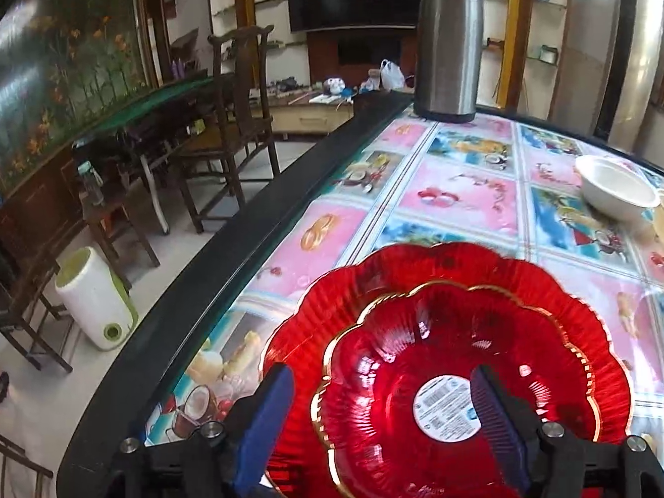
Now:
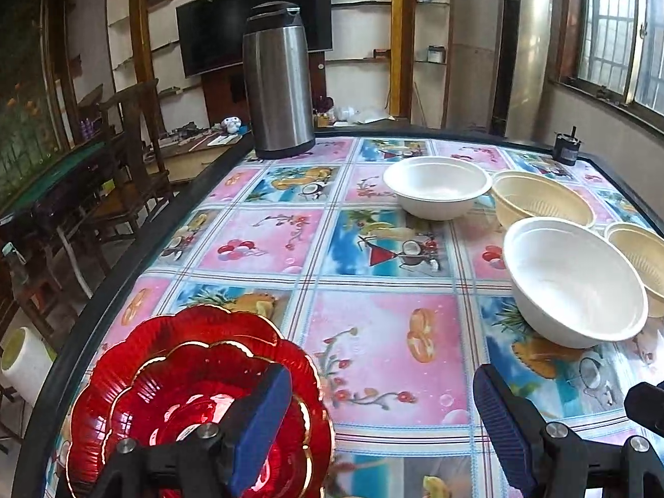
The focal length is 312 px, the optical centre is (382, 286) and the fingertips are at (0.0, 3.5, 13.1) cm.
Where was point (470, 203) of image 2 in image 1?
[645, 211]
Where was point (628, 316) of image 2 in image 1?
out of view
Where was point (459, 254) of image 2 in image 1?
[636, 252]
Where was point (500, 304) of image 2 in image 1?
out of view
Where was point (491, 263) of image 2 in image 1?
[658, 267]
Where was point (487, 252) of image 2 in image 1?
[653, 256]
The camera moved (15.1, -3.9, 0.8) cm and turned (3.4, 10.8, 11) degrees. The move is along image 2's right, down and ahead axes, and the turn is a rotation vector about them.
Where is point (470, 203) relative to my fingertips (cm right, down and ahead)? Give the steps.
Same point in image 1: (645, 211)
Lens distortion: too large to triangulate
Depth by eye ~ 33.6 cm
Right of the camera ~ 10.0 cm
Down from the camera ~ -9.4 cm
Offset = (right, down, depth) - fingertips = (10.0, -9.4, 33.6) - (0.0, 3.5, 13.1) = (10.0, -12.9, 20.5) cm
Would closing now pinch that exact spot? no
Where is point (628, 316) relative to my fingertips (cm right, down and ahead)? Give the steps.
Same point in image 1: out of view, so can't triangulate
Depth by eye ~ 21.0 cm
Right of the camera ~ 21.5 cm
Down from the camera ~ 2.7 cm
Offset = (right, down, depth) - fingertips = (21.5, 2.7, 21.0) - (0.0, 3.5, 13.1) = (21.5, -0.8, 7.9) cm
Would closing now pinch that exact spot? no
